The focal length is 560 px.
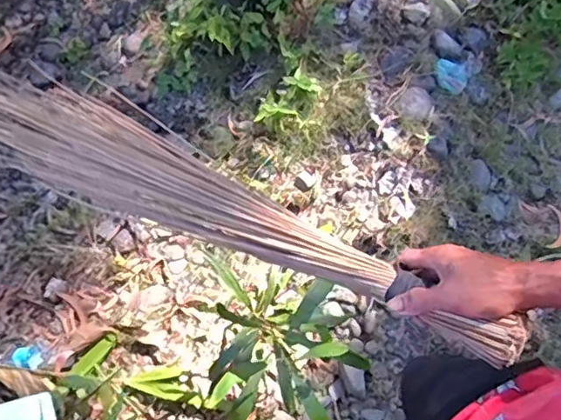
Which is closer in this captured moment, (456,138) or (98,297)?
(456,138)

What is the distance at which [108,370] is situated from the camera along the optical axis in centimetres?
134.1

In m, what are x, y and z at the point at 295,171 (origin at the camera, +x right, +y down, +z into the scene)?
(0.037, -0.091, 1.331)

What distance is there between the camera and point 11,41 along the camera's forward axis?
1.75 meters

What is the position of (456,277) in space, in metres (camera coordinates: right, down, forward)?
(0.170, 0.065, 0.525)

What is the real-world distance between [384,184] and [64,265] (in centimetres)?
83.3

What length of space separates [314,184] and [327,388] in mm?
486

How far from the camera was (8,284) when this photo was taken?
4.846ft

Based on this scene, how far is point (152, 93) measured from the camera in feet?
5.09

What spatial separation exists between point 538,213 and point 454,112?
312 millimetres

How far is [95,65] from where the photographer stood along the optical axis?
1673 millimetres

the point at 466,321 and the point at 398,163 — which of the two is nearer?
the point at 466,321

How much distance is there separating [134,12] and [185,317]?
89.5cm

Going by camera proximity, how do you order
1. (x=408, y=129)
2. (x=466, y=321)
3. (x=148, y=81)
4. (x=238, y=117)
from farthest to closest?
(x=148, y=81), (x=238, y=117), (x=408, y=129), (x=466, y=321)

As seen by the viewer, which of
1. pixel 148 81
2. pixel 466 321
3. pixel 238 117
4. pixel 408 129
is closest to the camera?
pixel 466 321

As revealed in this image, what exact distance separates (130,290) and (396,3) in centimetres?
98.6

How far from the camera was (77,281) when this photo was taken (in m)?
1.45

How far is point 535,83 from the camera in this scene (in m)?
1.34

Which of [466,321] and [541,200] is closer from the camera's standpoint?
[466,321]

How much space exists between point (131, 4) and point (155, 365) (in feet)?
3.33

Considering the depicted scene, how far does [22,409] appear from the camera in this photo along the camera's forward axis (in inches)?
26.08

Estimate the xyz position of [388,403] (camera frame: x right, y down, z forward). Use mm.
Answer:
(252, 455, 1291)

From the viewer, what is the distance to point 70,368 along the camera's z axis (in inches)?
53.66
